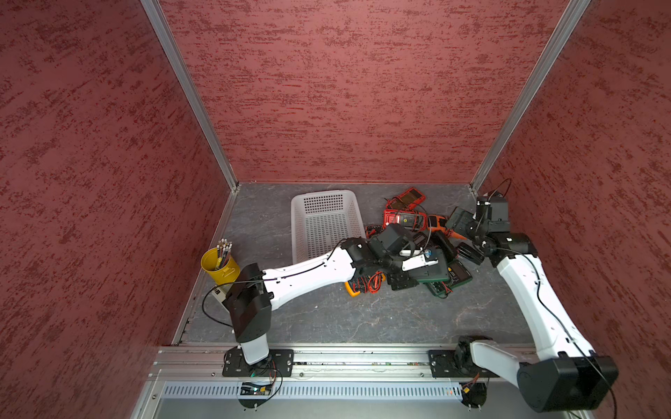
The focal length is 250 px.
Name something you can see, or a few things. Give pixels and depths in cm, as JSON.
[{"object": "dark red flat multimeter", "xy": [407, 200], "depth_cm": 113.2}]
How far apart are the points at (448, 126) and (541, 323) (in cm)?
80.1
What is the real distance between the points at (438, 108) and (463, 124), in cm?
14.7
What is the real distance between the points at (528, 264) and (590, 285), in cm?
39.0
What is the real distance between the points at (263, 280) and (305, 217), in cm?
65.1
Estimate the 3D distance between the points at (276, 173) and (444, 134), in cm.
77.5
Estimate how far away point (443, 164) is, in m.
1.187
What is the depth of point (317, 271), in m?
0.491
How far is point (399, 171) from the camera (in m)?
1.221
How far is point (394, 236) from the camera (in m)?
0.567
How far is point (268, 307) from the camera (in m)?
0.419
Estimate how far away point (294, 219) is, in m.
0.969
